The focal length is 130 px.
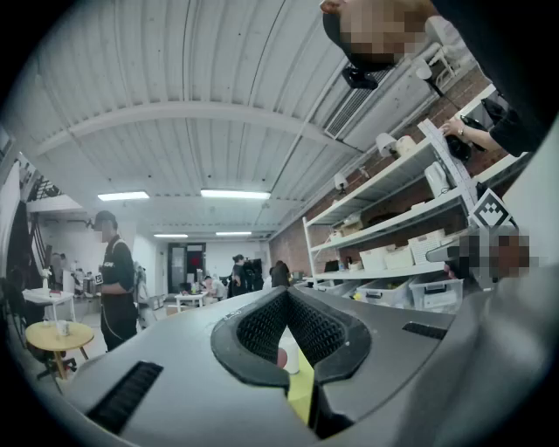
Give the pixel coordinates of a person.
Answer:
[114,284]

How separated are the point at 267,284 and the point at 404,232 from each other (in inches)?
112.29

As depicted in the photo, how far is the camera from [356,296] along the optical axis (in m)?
1.339

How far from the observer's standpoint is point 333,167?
242.6 centimetres

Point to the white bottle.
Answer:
(289, 351)

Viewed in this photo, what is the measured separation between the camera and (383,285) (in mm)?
1219

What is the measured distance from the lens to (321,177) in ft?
8.989

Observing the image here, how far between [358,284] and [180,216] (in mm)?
4663

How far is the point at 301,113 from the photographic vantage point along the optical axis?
138.6 cm

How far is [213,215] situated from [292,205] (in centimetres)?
238.5

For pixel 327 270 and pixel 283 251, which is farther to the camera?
pixel 283 251

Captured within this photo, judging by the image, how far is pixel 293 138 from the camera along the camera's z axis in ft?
5.697

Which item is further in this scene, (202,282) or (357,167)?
(202,282)

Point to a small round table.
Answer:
[54,336]

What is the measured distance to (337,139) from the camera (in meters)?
1.535

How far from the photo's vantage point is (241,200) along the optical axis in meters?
3.086

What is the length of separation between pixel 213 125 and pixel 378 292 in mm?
2506

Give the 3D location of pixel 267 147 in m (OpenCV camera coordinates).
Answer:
(-0.240, -1.124, 1.816)

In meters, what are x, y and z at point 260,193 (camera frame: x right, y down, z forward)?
(-0.410, -0.509, 2.302)

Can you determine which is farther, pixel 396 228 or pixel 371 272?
pixel 396 228

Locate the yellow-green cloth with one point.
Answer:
[300, 389]
